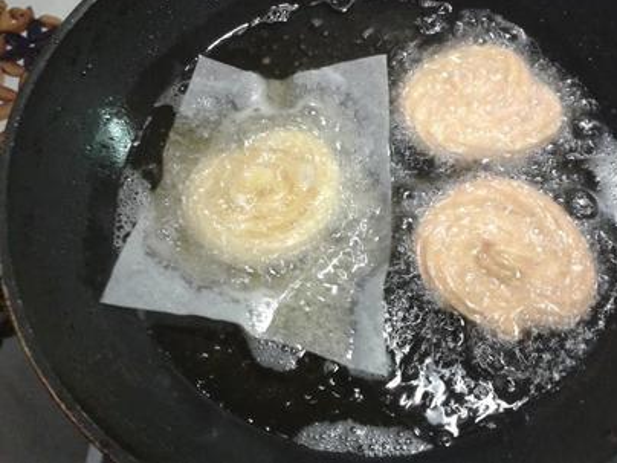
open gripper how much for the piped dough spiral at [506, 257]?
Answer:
To grasp the piped dough spiral at [506, 257], the gripper must open about 80 mm.
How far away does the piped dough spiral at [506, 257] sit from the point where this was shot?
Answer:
The photo places the piped dough spiral at [506, 257] at a depth of 443 mm.
